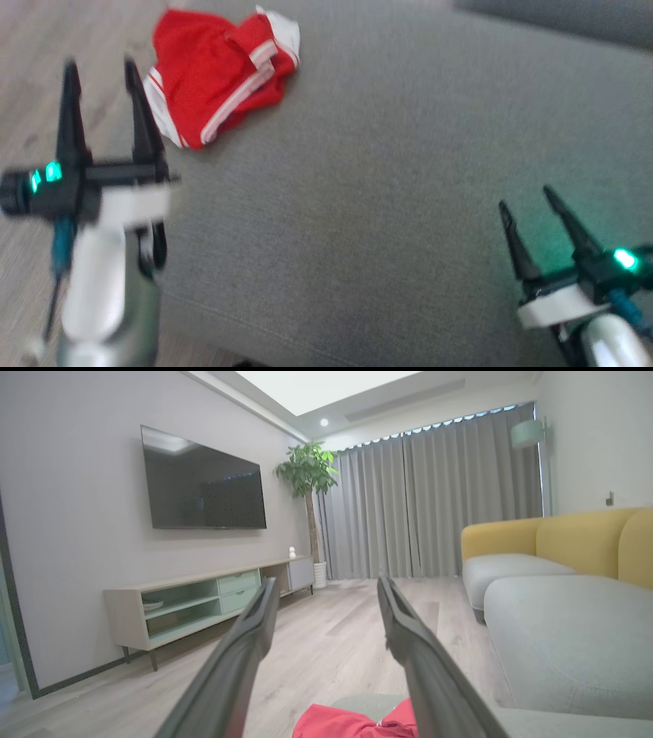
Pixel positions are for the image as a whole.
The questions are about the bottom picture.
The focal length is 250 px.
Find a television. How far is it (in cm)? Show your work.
Pixel: (204, 490)
Endpoints: (203, 528), (203, 445)
Span in pixels = 528 - 445 = 83 px
Real span ~ 72.6 cm
Distance from the camera = focal length * real span / span in pixels = 250 * 72.6 / 83 = 218.7 cm
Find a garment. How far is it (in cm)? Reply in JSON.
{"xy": [352, 724], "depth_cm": 33.5}
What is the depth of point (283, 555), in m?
3.21
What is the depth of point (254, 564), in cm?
264.1
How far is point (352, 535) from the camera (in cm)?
396.7
